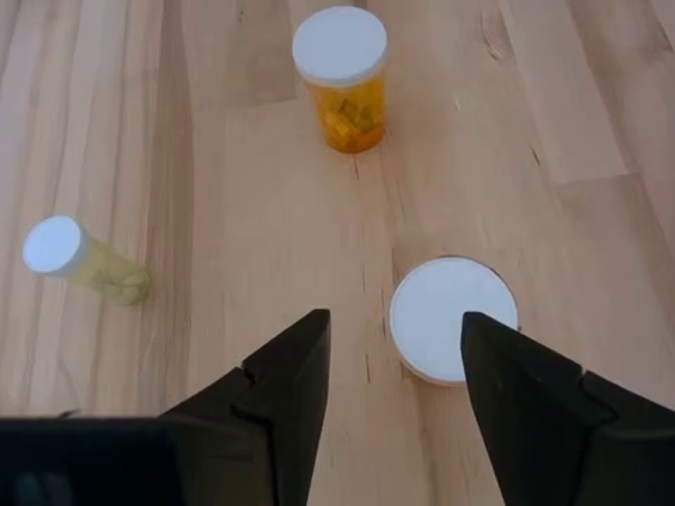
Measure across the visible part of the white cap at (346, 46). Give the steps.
Physical span ≈ 4.4 cm
Edges: (293, 46), (386, 46)
Span in pixels = 386 - 293 = 93 px
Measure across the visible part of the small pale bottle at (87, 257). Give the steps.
Physical span ≈ 6.3 cm
Edges: (29, 236), (149, 280)
Span in pixels = sqrt((149 - 29)^2 + (280 - 236)^2) = 128 px
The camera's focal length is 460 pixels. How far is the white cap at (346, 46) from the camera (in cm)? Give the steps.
Distance = focal length * physical span / span in pixels = 460 * 4.4 / 93 = 21.8 cm
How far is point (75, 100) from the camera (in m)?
0.304
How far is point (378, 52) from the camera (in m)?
0.207
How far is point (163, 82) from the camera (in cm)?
30.2
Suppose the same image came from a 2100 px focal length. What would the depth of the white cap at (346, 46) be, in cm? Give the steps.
Distance = focal length * physical span / span in pixels = 2100 * 4.4 / 93 = 99.4 cm
